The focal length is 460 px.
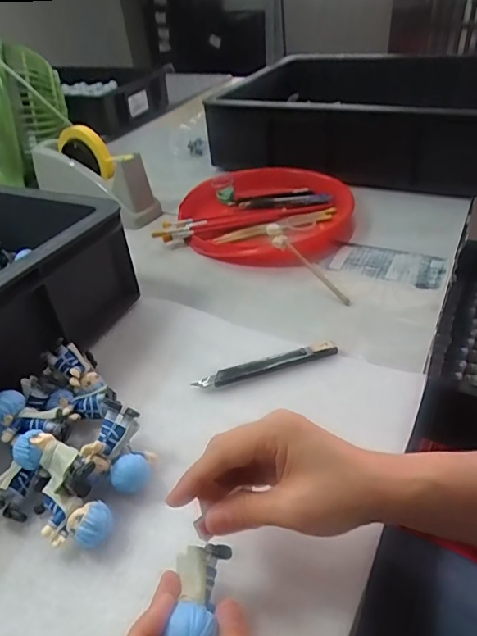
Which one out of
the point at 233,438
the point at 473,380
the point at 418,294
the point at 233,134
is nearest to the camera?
the point at 233,438

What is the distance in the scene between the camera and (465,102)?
0.667 meters

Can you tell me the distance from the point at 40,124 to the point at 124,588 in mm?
820

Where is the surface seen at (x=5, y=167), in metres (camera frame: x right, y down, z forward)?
(-0.408, -0.263, 0.808)

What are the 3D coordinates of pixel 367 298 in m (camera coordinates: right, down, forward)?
(0.146, -0.022, 0.522)

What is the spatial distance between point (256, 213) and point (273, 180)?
12.7 cm

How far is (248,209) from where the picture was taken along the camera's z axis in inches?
27.62

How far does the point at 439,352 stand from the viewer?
29.35 inches

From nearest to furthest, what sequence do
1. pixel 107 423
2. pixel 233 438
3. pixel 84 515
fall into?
pixel 233 438, pixel 84 515, pixel 107 423

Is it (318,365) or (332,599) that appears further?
(318,365)

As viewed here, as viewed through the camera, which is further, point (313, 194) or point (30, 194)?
point (313, 194)

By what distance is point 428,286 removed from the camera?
0.537 meters

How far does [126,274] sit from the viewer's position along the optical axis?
0.531 meters

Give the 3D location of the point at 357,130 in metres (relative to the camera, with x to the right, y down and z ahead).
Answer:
(0.204, -0.320, 0.790)

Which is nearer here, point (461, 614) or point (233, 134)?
point (461, 614)

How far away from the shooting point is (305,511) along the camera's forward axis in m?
0.242

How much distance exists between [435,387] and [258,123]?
1.671ft

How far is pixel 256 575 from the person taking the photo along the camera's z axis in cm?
29.1

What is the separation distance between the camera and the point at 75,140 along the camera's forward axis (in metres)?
0.731

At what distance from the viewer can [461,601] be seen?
17.42 inches

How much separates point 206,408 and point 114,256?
210 millimetres

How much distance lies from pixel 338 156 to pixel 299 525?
2.599ft

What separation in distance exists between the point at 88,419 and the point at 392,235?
0.543m
